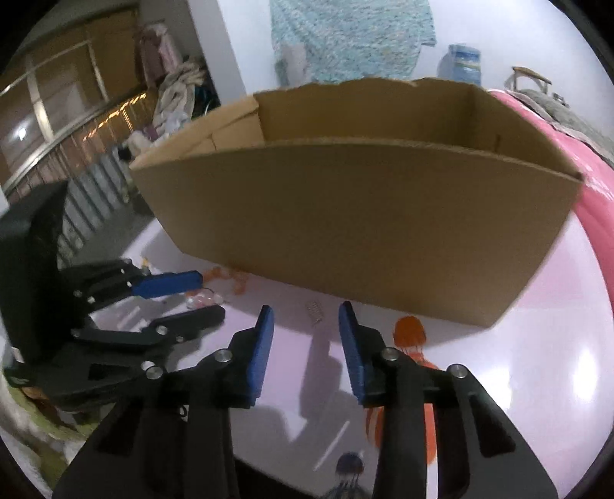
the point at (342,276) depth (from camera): 14 centimeters.
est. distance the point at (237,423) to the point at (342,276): 12 centimeters.
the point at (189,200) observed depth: 14 centimeters.
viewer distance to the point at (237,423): 12 centimeters.
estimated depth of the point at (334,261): 13 centimeters.
